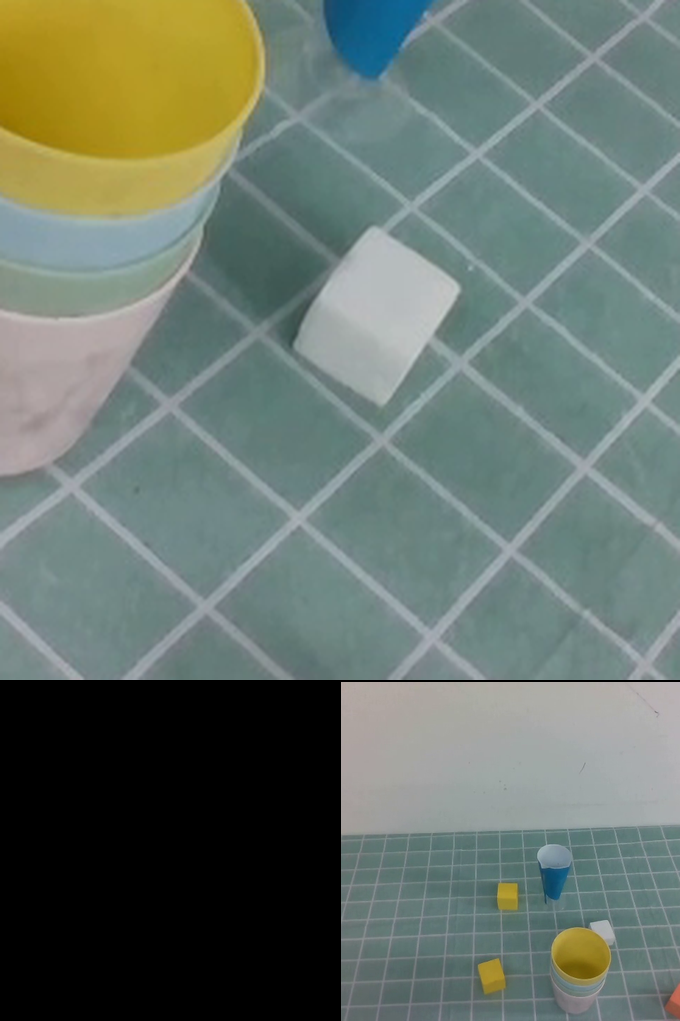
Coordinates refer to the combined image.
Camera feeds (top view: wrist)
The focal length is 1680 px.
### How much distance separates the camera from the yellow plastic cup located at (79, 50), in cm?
39.6 centimeters.

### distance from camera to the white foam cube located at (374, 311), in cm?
48.7 centimeters.

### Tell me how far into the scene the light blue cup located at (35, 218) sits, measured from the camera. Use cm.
34.9 centimeters.

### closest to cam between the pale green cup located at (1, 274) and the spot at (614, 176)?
The pale green cup located at (1, 274).

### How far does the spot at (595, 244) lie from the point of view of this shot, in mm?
582 millimeters.

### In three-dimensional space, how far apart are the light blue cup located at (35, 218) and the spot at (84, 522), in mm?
130 millimeters.

